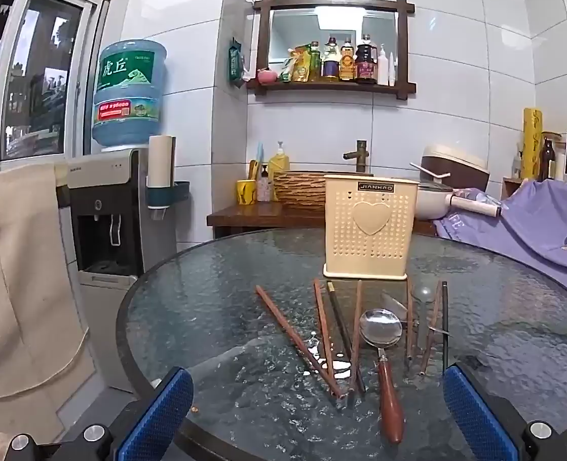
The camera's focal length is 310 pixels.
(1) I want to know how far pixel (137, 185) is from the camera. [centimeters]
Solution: 90.9
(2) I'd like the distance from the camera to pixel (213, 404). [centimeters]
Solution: 20.1
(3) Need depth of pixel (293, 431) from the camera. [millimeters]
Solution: 175
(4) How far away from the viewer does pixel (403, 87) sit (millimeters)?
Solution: 1224
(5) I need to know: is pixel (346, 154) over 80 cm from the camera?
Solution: yes
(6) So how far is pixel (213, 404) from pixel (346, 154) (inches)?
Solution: 47.3
